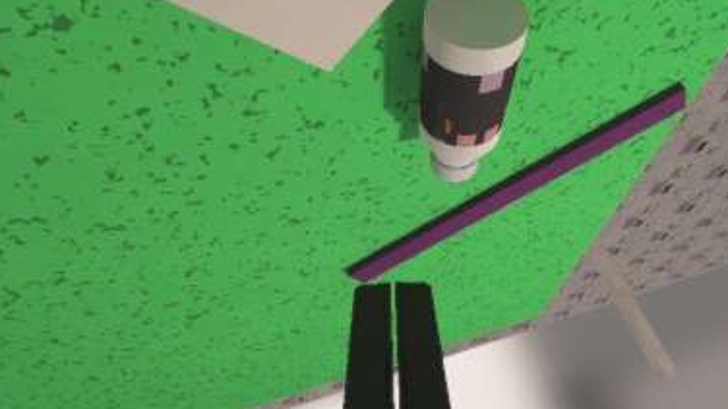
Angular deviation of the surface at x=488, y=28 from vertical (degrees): 0
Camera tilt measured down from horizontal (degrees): 31
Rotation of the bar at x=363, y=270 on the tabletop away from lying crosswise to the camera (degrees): 32
